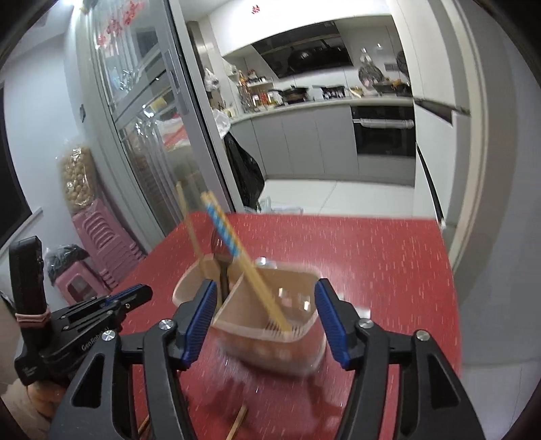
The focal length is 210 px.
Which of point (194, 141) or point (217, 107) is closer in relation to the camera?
point (194, 141)

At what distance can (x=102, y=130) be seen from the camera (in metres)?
0.766

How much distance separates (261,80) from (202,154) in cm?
209.9

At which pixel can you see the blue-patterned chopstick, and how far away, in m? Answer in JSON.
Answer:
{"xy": [236, 253], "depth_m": 0.218}

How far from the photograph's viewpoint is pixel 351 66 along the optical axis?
1463mm

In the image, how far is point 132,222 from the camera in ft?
3.782

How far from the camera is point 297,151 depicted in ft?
6.339

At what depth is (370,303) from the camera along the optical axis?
274mm

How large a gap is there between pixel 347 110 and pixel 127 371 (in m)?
1.871

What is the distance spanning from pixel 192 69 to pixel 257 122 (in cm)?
167.3

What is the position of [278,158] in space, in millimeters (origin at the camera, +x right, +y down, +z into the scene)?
(144, -767, 2114)

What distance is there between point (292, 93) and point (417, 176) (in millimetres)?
1434

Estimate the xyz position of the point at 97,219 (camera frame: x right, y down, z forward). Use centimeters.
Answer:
(-115.5, -8.0, 108.9)

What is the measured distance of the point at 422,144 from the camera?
0.717 metres

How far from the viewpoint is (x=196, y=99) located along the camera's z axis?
0.469 metres

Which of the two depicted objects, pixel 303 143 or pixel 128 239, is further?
pixel 303 143

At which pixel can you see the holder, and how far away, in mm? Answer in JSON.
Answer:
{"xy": [298, 345], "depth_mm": 156}

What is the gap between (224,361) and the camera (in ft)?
0.836

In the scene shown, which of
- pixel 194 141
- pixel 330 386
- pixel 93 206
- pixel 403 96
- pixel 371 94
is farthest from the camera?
pixel 371 94
